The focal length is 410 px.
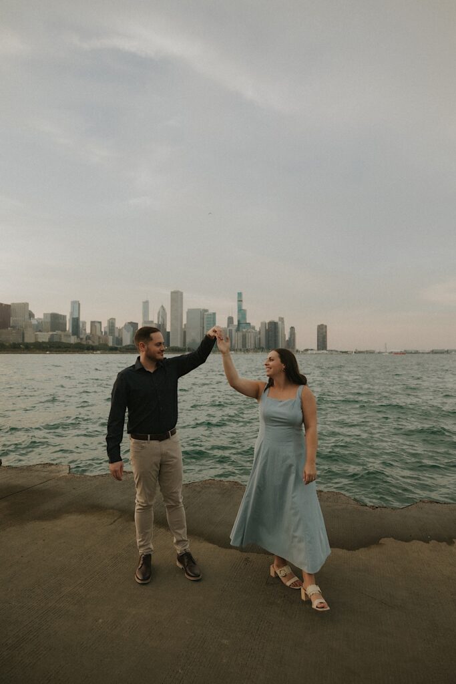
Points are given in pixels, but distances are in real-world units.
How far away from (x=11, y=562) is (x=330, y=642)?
2.72 metres

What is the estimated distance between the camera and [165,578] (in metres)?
3.41

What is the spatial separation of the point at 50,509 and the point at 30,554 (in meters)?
1.00

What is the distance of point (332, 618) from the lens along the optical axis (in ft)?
9.50

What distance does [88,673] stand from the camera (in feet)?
7.87

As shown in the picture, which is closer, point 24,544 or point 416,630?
point 416,630

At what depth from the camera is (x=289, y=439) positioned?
3418 mm

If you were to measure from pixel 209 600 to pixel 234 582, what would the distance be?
12.8 inches

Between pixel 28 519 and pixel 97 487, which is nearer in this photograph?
pixel 28 519

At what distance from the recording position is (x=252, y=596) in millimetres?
3145

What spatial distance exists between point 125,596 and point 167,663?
772 millimetres

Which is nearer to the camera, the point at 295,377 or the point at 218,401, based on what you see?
the point at 295,377

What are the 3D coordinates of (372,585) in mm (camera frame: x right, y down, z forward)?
(1161, 1959, 3275)

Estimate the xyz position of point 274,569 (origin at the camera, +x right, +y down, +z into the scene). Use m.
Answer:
(0.40, 1.93, 3.45)

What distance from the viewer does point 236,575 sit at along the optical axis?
3.44 m

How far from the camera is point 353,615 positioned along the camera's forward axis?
293 cm

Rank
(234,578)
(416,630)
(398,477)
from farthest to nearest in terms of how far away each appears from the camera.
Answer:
(398,477), (234,578), (416,630)

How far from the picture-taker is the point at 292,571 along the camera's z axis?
3.53 m

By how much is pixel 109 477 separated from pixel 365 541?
3.62 metres

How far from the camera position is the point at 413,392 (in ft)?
104

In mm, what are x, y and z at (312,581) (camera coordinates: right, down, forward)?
(648, 1845, 3137)

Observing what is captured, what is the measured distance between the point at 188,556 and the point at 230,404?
20567 mm

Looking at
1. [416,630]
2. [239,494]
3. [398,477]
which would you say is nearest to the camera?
[416,630]
